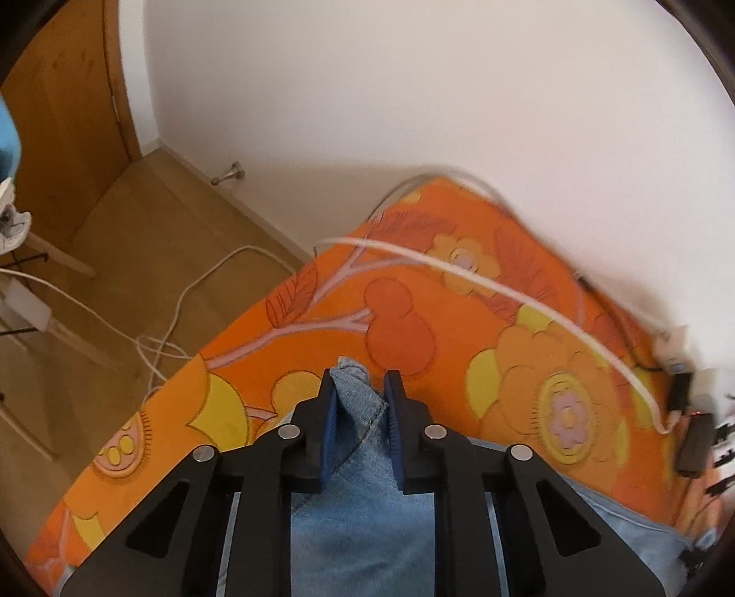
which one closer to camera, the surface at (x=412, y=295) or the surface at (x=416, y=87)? the surface at (x=412, y=295)
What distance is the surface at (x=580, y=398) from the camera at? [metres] 0.147 metres
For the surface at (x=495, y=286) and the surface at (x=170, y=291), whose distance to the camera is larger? the surface at (x=170, y=291)
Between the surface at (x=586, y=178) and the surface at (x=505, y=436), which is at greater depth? the surface at (x=586, y=178)
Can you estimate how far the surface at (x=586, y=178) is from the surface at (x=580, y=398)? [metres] 0.187 metres
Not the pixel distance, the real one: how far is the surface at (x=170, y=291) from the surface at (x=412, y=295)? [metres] 0.579 metres
